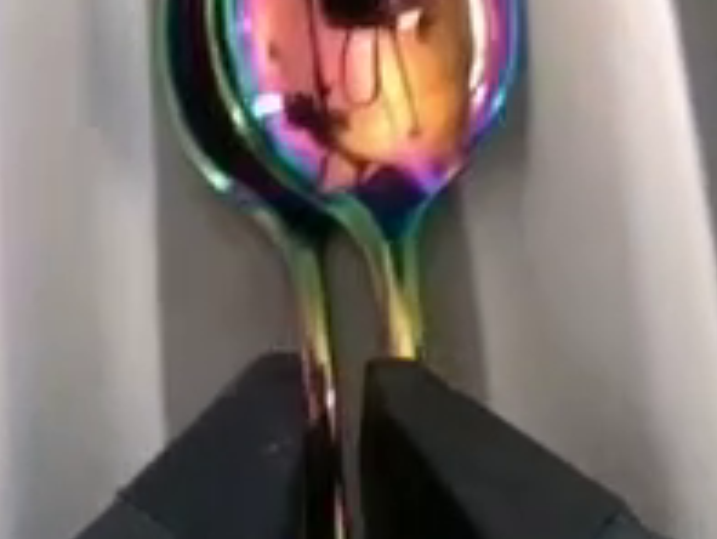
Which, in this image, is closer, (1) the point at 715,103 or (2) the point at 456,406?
(2) the point at 456,406

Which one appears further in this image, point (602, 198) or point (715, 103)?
point (715, 103)

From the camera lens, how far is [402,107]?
0.112 m

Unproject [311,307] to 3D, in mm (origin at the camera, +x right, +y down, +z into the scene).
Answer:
(-5, 4, 119)

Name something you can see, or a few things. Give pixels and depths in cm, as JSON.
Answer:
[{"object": "rainbow spoon", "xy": [333, 5], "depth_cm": 11.2}]

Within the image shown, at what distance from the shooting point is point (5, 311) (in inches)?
4.05

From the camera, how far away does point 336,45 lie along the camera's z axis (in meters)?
0.111

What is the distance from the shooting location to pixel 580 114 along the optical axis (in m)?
0.110

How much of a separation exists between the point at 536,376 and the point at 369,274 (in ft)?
0.062

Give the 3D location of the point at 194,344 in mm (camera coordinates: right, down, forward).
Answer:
(-18, 8, 127)

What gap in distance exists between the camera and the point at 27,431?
0.103m

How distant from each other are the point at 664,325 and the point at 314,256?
0.036 meters

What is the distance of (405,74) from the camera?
11.2 centimetres

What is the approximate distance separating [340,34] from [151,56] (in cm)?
3.4

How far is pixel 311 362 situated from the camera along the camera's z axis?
0.118 metres

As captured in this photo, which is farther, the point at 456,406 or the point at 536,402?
the point at 536,402

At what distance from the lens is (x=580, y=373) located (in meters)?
0.110
